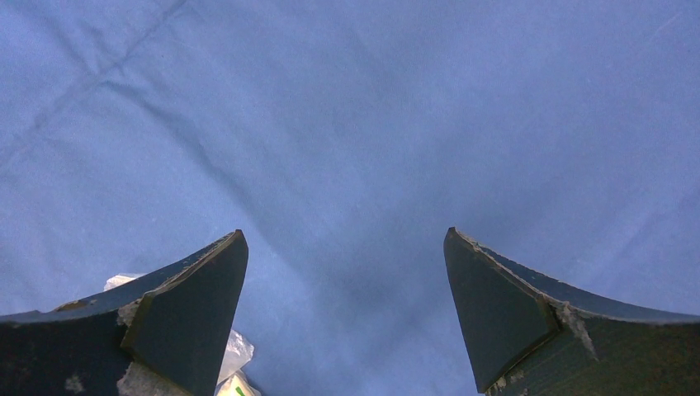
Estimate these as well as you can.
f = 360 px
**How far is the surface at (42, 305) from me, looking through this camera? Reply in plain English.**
The camera is 8.9 inches from the surface at (42, 305).

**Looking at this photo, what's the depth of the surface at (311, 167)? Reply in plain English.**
Its depth is about 9.3 inches.

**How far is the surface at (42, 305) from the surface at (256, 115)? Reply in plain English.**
Estimated: 7.2 inches.

